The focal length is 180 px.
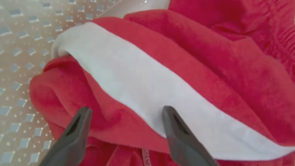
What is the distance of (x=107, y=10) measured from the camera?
0.559 ft

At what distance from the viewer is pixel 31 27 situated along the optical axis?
116 mm

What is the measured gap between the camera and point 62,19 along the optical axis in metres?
0.14

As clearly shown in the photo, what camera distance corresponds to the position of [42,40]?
132 millimetres
